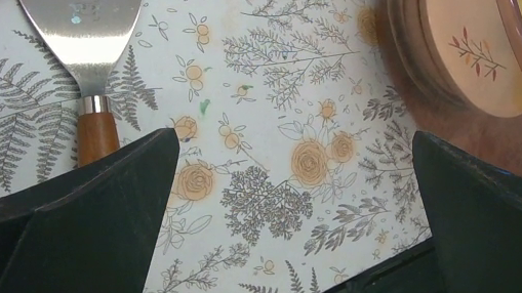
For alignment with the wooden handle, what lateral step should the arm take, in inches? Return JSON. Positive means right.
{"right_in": -4.8}
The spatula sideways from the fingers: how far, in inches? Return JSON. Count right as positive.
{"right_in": -5.7}
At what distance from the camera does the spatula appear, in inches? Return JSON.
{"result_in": 10.6}
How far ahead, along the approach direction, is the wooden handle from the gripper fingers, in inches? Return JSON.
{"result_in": 2.2}
